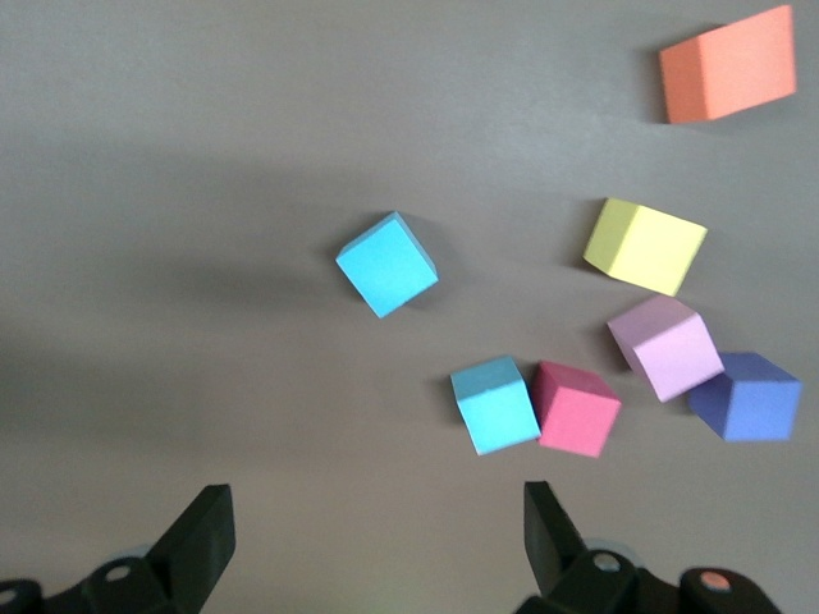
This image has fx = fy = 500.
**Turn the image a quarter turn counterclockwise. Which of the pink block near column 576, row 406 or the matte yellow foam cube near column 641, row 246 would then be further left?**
the matte yellow foam cube

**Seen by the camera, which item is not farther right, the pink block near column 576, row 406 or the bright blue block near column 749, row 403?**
the pink block

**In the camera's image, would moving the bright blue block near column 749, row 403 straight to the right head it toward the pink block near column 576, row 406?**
no

